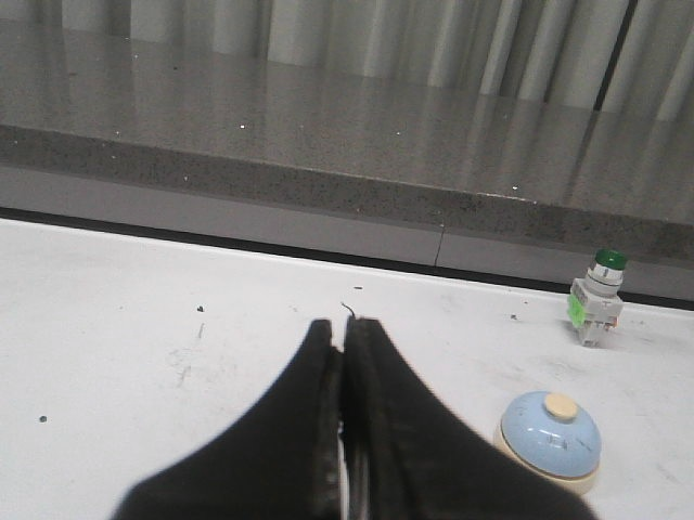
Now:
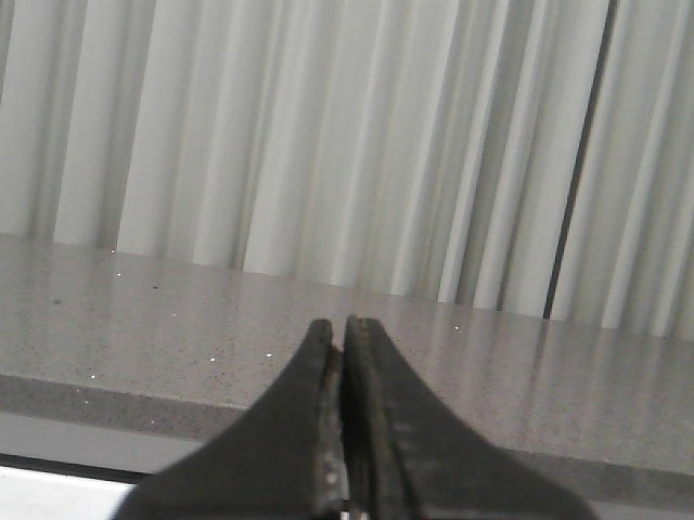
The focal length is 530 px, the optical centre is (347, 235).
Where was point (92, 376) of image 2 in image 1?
[117, 132]
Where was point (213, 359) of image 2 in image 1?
[242, 126]
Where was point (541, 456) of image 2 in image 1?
[595, 214]
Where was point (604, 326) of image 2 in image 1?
[660, 119]
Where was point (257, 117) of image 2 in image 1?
out of view
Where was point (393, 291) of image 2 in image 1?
[431, 83]
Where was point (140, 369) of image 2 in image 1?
[167, 130]
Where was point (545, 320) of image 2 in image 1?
[597, 111]
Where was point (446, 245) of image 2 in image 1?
[493, 27]
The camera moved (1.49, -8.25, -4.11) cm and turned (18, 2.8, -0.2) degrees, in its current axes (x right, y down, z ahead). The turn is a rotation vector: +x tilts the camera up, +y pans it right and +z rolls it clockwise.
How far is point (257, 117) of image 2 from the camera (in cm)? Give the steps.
Match in image 1: out of view, so can't triangulate
Estimated depth ≈ 117.2 cm
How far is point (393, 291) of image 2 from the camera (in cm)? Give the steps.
Match in image 1: (431, 83)
Lens distortion: small
Corrected for the turn = (431, 83) rotated by (-18, -2.8, 0.2) degrees = (402, 254)
Disparity in y = 254 − 291 = -37 px
Pixels from centre = 254 − 235 = 19 px
Depth = (focal length × move down − pixels from centre × move ahead) / disparity = (530 × (-8.25) − 19 × (-4.11)) / (-37) = (-4372.5 − (-78.09)) / (-37) = -4294.41 / (-37) = 116.1 cm
